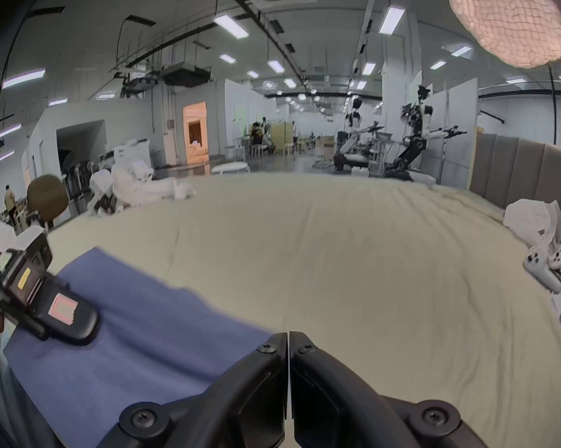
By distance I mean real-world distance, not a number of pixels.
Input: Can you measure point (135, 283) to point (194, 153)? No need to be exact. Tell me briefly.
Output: About 8.0 metres apart.
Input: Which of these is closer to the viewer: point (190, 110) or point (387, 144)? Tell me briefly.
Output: Point (387, 144) is the nearer one.
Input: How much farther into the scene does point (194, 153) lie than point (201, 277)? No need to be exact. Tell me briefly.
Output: That's about 6.8 metres.
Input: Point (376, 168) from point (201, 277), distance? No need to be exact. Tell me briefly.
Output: It's about 4.2 metres.
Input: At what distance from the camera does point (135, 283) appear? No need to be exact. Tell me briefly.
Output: I'd estimate 0.3 metres.
